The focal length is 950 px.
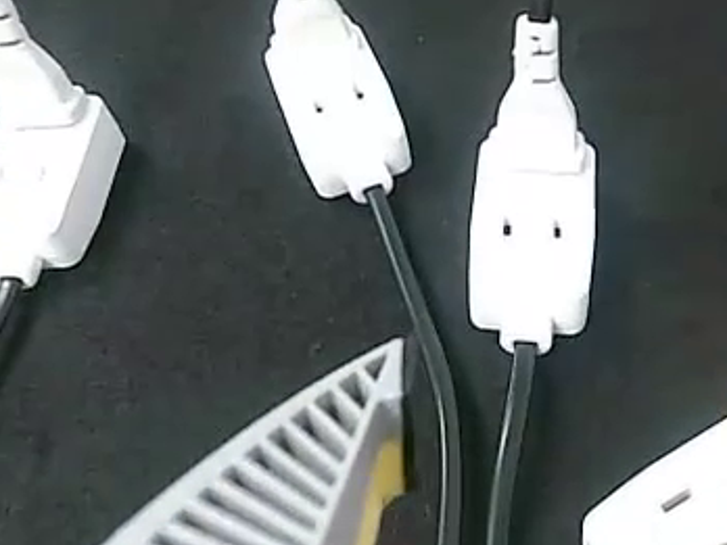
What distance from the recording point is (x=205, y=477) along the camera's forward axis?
9.9 cm

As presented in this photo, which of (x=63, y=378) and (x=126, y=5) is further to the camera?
(x=126, y=5)

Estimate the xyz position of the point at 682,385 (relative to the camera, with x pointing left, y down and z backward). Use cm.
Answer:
(-7.3, 2.6, -21.4)

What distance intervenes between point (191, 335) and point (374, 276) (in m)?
0.048

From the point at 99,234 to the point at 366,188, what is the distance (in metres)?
0.074

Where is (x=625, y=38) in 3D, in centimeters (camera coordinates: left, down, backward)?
(-8.0, -7.1, -28.0)

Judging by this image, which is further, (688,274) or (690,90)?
(690,90)

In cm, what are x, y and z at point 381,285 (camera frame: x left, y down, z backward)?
(-0.5, 0.3, -24.3)

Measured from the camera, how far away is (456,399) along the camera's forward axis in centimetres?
22.2

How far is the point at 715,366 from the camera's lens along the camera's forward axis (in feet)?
0.707

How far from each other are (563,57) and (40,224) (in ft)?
0.502

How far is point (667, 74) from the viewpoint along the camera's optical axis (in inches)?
10.57

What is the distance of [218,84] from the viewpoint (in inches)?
11.57

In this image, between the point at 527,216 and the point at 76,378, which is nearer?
the point at 527,216

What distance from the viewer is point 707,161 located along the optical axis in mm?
249

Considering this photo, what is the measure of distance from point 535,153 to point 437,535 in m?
0.089

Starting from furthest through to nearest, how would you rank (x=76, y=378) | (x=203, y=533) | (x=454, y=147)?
(x=454, y=147) > (x=76, y=378) > (x=203, y=533)

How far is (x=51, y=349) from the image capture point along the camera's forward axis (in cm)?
24.8

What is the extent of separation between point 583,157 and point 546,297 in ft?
0.122

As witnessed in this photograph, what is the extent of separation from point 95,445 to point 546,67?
135mm

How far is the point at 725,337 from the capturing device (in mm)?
219

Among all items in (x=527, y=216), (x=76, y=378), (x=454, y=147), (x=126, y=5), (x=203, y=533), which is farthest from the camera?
(x=126, y=5)

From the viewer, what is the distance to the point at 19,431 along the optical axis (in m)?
0.236
